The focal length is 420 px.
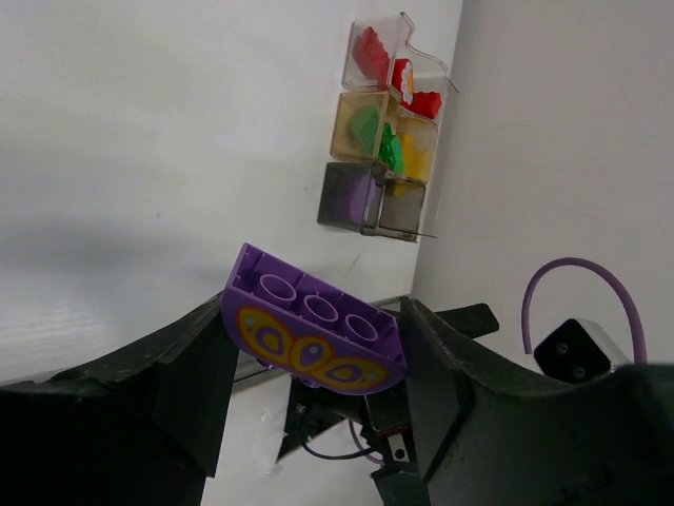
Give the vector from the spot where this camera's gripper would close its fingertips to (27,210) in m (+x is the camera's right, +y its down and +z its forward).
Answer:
(-0.177, -0.044, 0.093)

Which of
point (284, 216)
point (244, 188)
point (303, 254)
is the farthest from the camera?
point (303, 254)

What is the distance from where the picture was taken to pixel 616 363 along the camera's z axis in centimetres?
24.3

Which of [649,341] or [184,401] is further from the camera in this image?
[649,341]

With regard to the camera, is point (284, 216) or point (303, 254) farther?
point (303, 254)

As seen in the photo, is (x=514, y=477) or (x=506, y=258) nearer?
(x=514, y=477)

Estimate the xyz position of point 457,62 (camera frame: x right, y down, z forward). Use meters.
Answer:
(0.228, -0.367, 0.776)

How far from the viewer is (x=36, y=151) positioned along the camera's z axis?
9.44 inches

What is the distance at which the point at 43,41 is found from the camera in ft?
0.764

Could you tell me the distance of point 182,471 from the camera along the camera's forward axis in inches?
3.64

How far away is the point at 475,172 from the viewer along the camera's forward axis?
759 millimetres

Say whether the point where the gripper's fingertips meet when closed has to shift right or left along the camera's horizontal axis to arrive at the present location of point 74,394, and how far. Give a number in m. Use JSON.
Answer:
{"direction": "left", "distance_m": 0.029}

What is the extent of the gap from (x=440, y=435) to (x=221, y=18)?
348mm

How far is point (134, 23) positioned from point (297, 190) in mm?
215

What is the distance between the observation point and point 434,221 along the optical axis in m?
0.805

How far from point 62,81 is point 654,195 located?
0.735 m

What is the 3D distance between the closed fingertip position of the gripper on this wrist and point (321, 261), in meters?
0.365

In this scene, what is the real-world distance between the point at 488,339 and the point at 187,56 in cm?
66.0

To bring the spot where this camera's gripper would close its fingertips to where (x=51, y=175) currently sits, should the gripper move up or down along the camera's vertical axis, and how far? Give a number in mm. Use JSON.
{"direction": "up", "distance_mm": 66}

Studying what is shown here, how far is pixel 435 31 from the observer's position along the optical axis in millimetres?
653

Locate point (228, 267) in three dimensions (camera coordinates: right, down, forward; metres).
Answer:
(-0.101, 0.010, 0.385)

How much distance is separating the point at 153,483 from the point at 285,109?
0.379m

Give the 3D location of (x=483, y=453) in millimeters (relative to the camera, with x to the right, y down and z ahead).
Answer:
(24, 32, 66)

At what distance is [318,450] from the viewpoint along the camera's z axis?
1.982 ft

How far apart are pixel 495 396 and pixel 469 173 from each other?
2.496 feet

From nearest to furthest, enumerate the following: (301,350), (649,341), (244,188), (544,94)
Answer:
(301,350) → (244,188) → (649,341) → (544,94)

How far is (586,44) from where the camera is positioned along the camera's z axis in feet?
2.159
